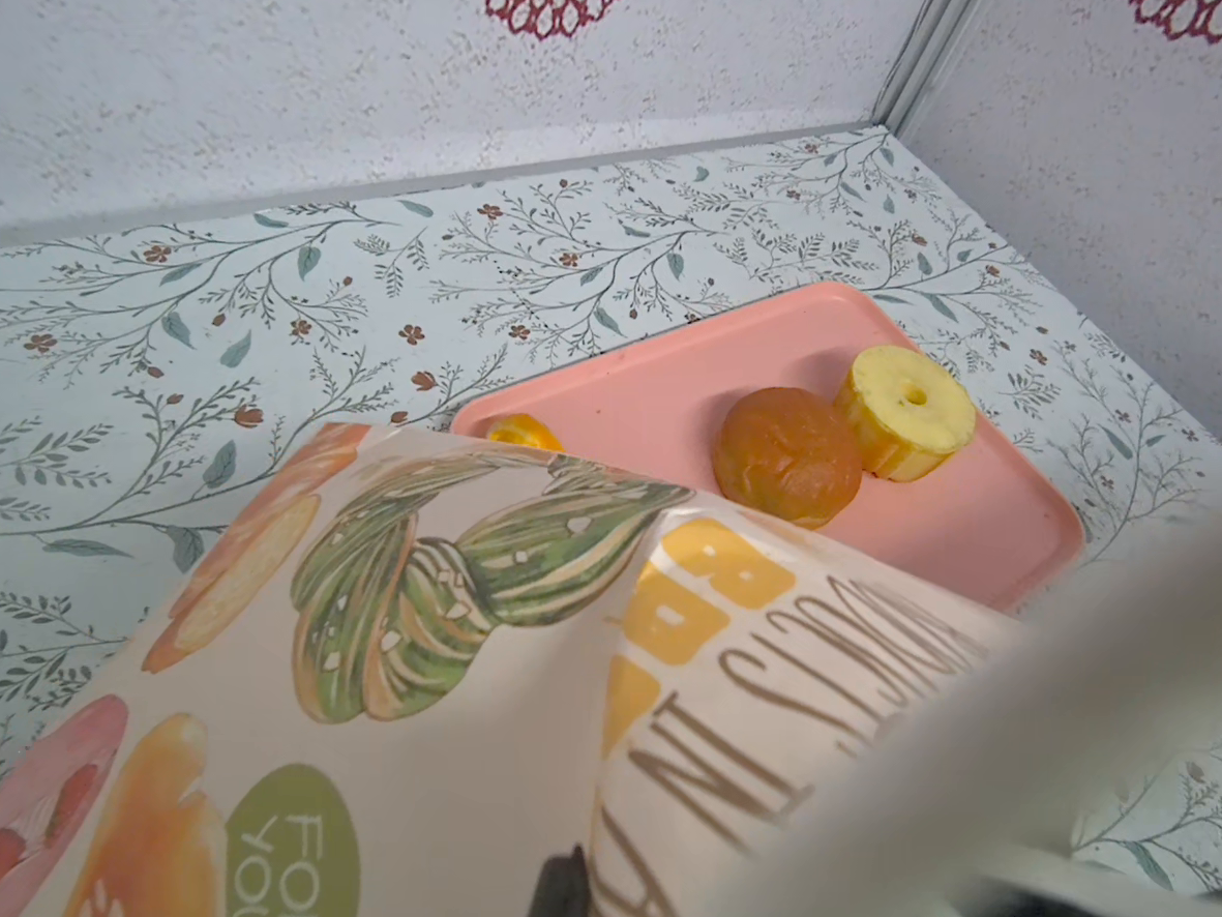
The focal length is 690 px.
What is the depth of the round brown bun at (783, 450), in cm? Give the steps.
True size ≈ 8.9 cm
Endpoints: (722, 428), (860, 479)
Size in the image = √((860 - 722)² + (479 - 428)²) = 147 px
Depth = focal length · true size / size in the image = 690 · 8.9 / 147 = 41.8 cm
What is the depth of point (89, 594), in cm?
34.2
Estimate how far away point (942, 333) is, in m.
0.597
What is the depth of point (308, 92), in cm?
50.9
